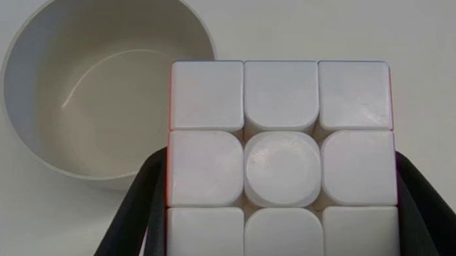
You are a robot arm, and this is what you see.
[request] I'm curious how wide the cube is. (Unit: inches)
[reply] 0.8
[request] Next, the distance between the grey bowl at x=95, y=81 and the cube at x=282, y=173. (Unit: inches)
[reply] 8.3
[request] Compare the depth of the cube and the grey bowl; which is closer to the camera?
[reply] cube
